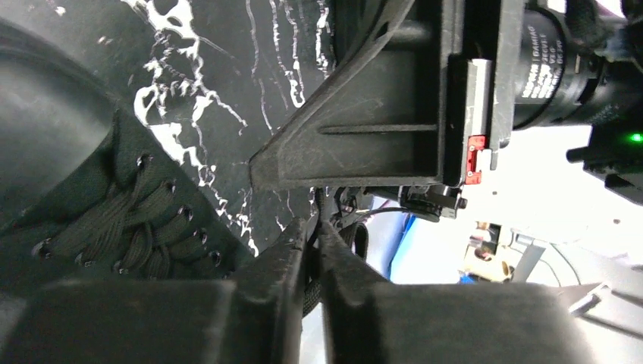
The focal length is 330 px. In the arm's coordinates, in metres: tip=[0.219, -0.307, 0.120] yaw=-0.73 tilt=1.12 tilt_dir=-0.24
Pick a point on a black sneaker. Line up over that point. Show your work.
Black sneaker: pixel (123, 223)
Spot straight below the gripper: (209, 193)
Offset right in the image ≈ -0.050 m
Offset up in the image ≈ 0.009 m (as if seen from straight overhead; perspective puts the point's pixel below the landing spot)
Image right, in the arm's axes = (cos(yaw), sin(yaw)) = (cos(-0.73), sin(-0.73)) = (0.745, -0.667)
Image up, in the arm's axes = (-sin(yaw), cos(yaw)) = (0.667, 0.745)
Move = offset right * image right + offset up * image up = -0.050 * (0.745, -0.667) + 0.009 * (0.667, 0.745) = (-0.031, 0.040) m
New position = tip + move = (0.219, -0.307) + (-0.031, 0.040) = (0.188, -0.267) m
Distance to move = sqrt((-0.031)^2 + 0.040^2) = 0.051 m
Already lined up (within 0.02 m)? 0.051 >= 0.02, so no
